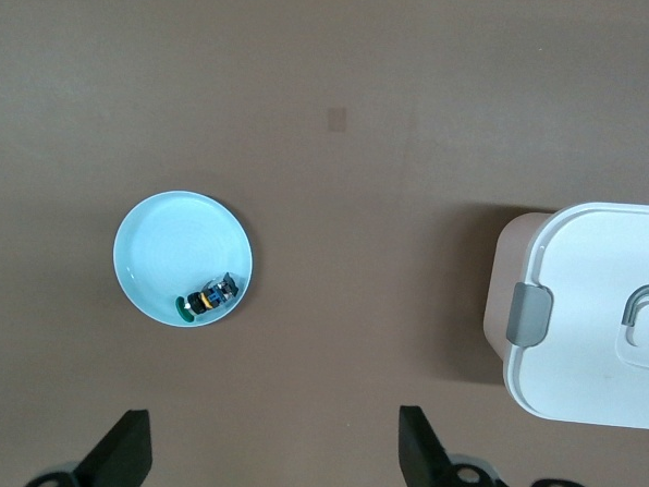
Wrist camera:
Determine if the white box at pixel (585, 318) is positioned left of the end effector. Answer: no
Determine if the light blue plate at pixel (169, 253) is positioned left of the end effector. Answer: yes
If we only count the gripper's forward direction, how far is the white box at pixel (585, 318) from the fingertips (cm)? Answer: 26.0 centimetres
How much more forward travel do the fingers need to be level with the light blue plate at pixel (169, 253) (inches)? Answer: 16.2 inches
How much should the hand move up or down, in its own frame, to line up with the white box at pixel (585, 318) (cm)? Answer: down by 2.4 centimetres
